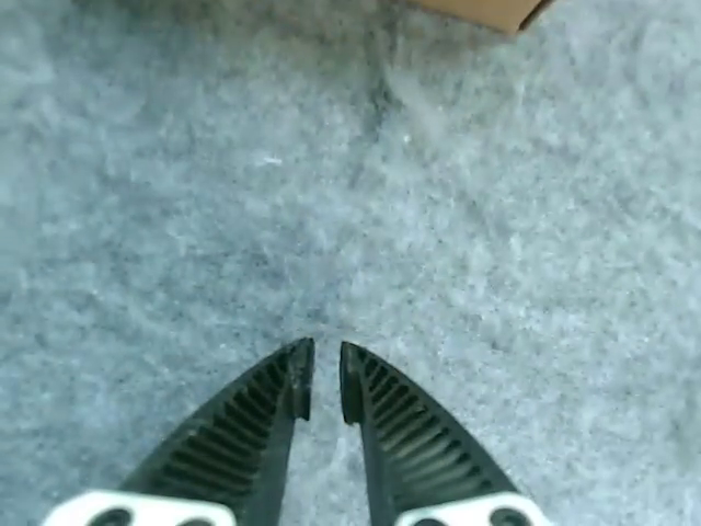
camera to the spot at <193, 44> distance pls 13.1 cm
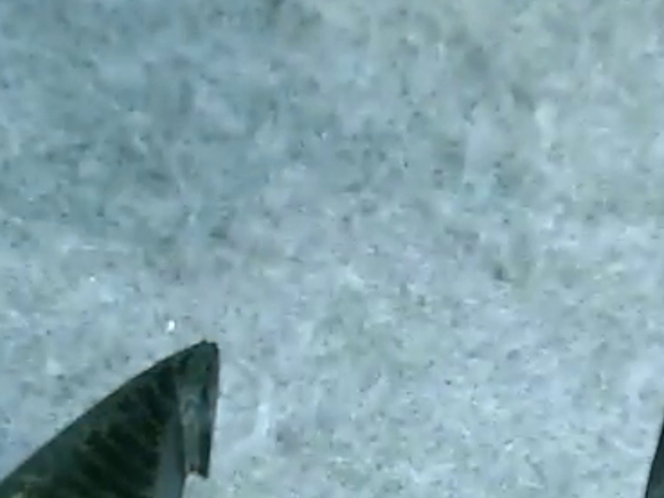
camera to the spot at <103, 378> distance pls 14.6 cm
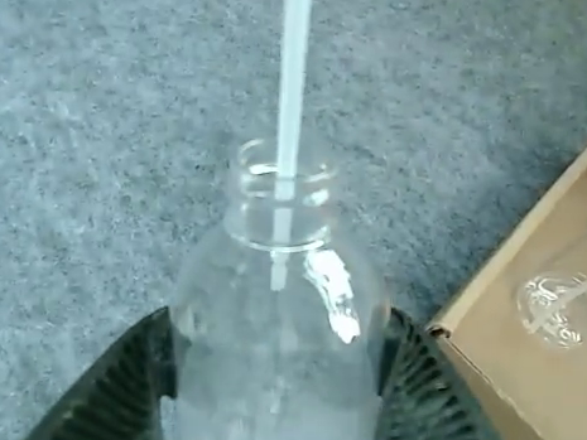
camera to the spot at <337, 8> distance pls 30.7 cm
